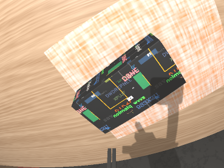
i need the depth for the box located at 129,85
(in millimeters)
206mm
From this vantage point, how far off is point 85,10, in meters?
0.201m
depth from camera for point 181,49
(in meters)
0.228m
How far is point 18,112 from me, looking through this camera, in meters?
0.297m
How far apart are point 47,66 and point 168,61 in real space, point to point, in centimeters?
19.2cm
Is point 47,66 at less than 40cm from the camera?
yes
